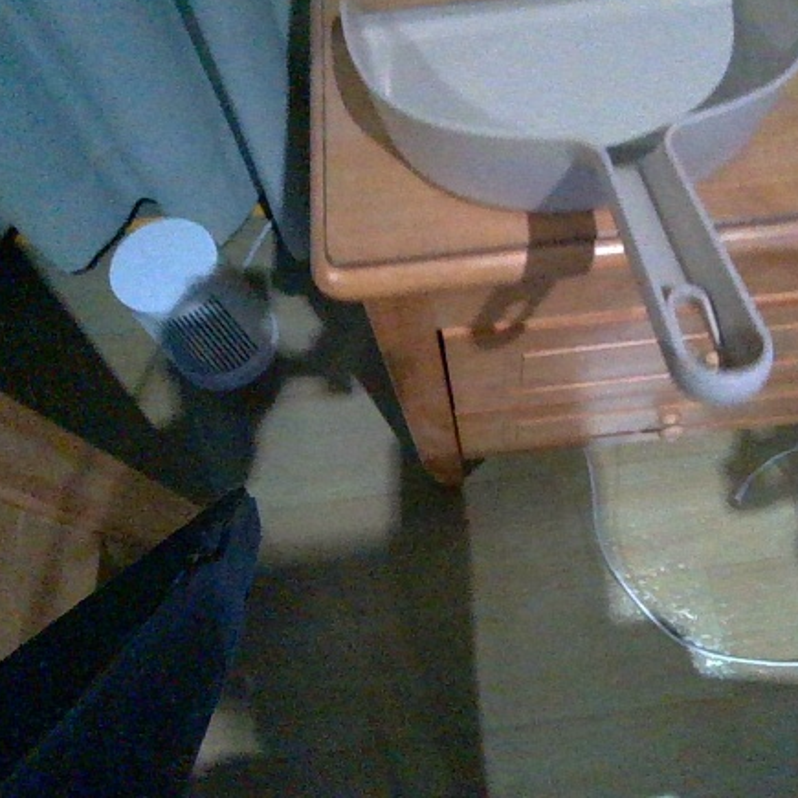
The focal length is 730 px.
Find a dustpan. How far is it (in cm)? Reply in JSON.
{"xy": [613, 92], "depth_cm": 38.6}
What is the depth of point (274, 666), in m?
0.73
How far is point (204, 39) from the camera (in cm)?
62.8
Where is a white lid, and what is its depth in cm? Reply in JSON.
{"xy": [167, 255], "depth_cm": 74.1}
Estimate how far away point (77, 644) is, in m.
0.07
